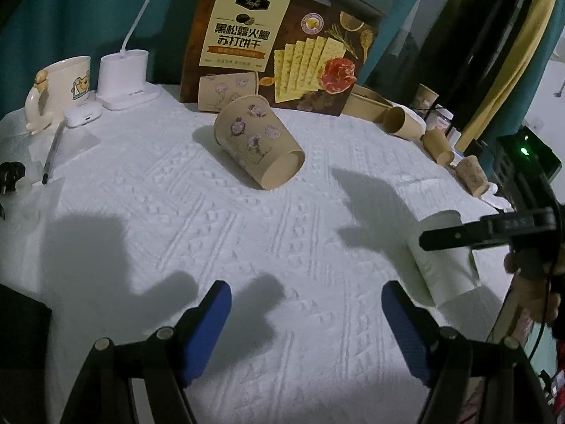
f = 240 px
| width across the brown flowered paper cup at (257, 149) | 6.2 centimetres. |
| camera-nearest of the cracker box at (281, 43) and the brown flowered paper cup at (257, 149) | The brown flowered paper cup. |
